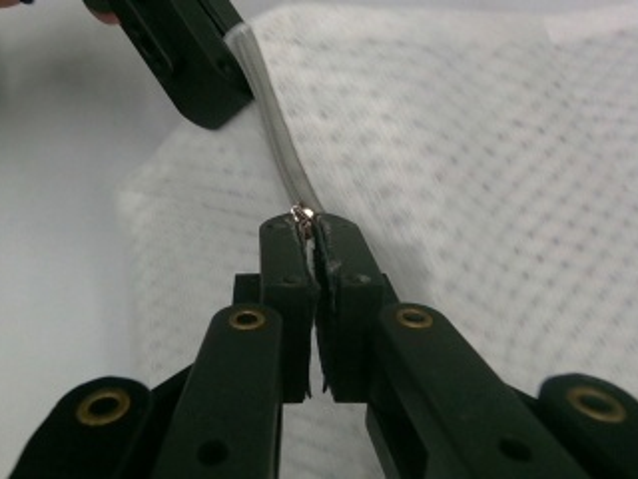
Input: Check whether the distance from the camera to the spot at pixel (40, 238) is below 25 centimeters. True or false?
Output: true
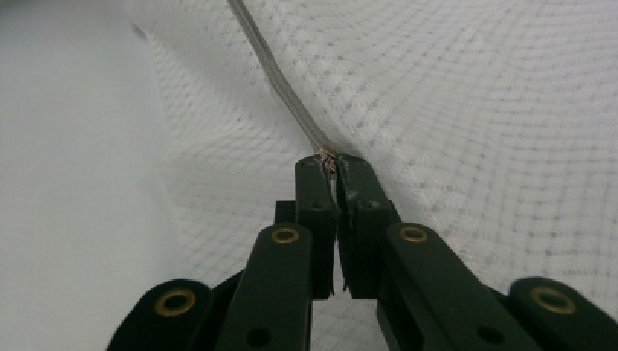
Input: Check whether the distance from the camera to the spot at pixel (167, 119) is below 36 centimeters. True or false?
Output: true
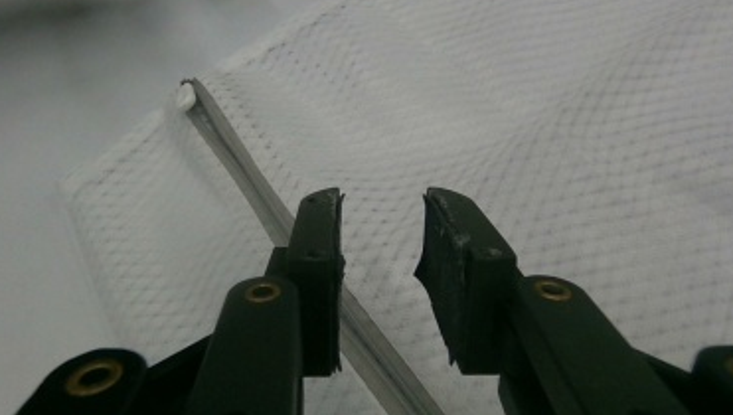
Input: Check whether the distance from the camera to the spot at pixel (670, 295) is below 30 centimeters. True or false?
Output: true
